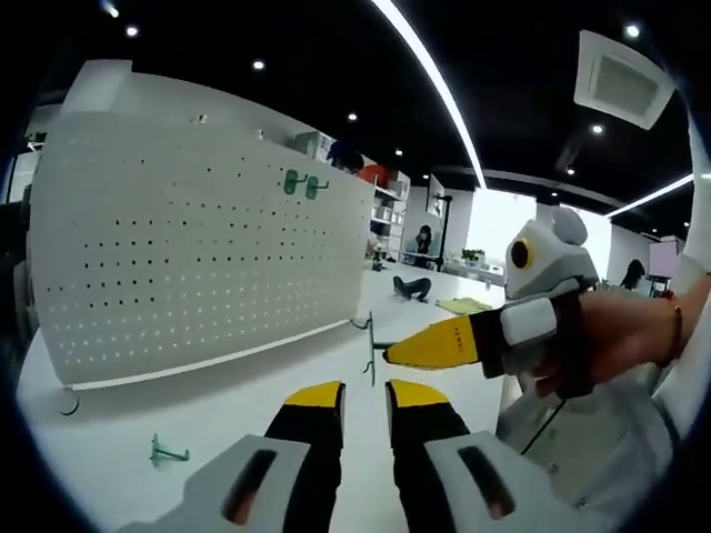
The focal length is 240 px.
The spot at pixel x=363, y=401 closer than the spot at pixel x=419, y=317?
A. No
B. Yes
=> B
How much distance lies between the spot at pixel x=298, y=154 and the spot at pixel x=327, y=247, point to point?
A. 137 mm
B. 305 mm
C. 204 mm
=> C
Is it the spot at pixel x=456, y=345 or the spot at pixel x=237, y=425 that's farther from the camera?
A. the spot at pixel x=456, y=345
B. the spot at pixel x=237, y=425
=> B
